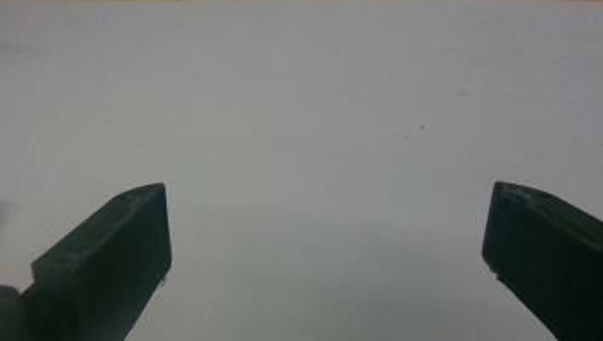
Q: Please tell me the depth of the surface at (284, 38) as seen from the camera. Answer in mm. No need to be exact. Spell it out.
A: Two hundred ninety-five millimetres
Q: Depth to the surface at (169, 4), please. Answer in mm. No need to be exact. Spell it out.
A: Three hundred sixty-seven millimetres
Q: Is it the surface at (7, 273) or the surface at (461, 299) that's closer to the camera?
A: The surface at (461, 299)
